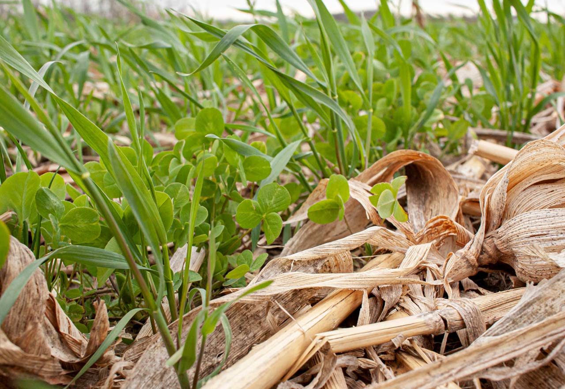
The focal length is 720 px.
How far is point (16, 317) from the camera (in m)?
0.371
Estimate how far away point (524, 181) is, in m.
0.483
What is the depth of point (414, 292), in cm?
45.2
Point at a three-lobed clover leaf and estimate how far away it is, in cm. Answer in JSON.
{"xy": [265, 210], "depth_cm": 48.8}
